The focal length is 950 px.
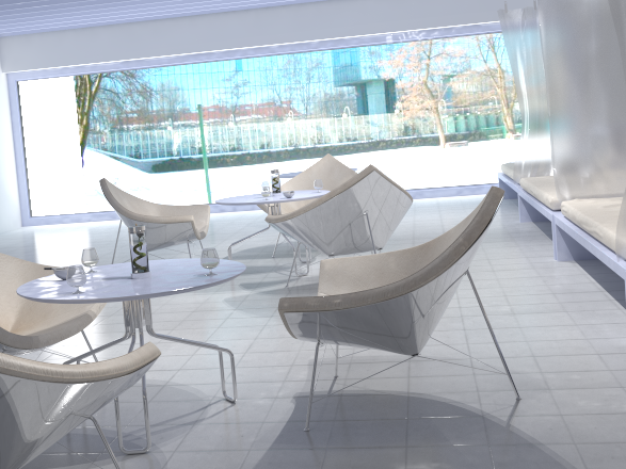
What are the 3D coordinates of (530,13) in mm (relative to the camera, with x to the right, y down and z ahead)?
(1873, -1915, 8272)

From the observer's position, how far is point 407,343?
323 centimetres

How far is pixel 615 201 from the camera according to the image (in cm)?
582

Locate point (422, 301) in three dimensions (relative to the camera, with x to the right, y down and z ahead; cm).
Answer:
(35, 21, 310)

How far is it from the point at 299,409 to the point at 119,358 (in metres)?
1.19

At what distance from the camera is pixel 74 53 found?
456 inches

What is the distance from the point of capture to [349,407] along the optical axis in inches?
136

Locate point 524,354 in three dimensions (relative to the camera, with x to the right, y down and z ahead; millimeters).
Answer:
(869, 494, 4030)

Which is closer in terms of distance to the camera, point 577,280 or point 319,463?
point 319,463

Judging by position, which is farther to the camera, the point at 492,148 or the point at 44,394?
the point at 492,148

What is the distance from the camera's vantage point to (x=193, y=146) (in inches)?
527

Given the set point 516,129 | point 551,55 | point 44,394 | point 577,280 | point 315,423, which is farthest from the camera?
point 516,129

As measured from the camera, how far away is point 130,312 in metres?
3.35

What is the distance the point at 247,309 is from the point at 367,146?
7.97 m

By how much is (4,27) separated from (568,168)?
24.1ft

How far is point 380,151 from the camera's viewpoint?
13113 millimetres

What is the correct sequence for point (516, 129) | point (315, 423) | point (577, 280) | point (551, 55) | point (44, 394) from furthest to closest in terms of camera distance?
1. point (516, 129)
2. point (551, 55)
3. point (577, 280)
4. point (315, 423)
5. point (44, 394)

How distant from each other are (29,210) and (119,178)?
1798 millimetres

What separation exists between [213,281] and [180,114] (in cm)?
1050

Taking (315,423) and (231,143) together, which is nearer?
(315,423)

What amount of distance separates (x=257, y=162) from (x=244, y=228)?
3.72 metres

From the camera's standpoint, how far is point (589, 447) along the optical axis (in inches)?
115

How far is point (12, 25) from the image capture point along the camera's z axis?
1089 centimetres
